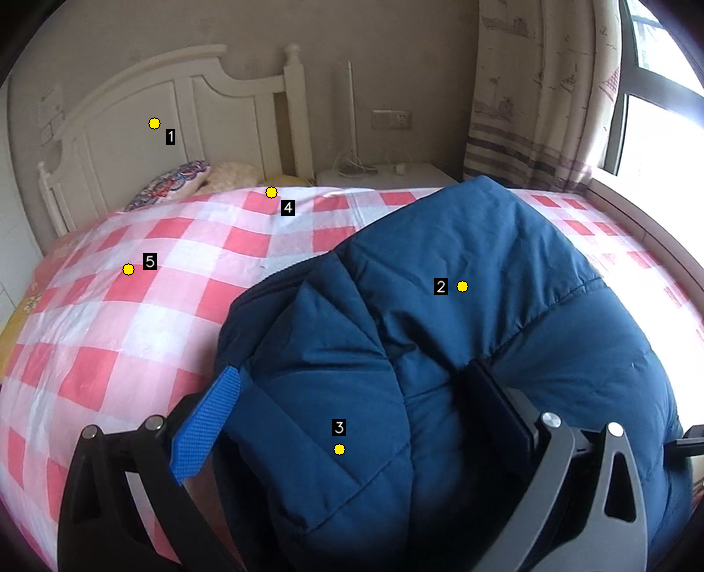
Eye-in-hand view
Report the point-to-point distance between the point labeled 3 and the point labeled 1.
~130.2 centimeters
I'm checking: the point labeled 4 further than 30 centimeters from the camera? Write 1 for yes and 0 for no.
1
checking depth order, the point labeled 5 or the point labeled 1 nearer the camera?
The point labeled 5
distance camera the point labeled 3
~8.7 centimeters
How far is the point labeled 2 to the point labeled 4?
~41.9 centimeters
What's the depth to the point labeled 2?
~13.6 centimeters
